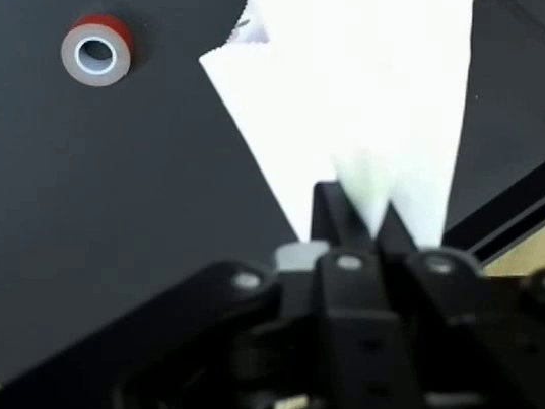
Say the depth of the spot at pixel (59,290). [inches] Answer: 28.0 inches
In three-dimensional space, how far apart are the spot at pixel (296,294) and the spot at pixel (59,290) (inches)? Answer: 24.5 inches
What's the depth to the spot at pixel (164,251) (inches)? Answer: 27.2 inches
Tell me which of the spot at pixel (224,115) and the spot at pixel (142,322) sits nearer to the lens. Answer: the spot at pixel (142,322)
